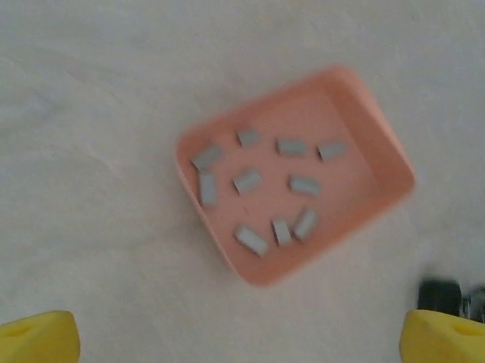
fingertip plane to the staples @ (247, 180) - 0.233 m
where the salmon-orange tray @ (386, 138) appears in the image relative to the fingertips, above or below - above
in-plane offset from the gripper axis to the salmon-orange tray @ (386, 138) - 0.131 m to the right, 0.044 m down
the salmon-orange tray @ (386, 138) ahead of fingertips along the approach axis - 0.259 m
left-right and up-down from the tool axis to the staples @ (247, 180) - 0.009 m to the right, 0.073 m down
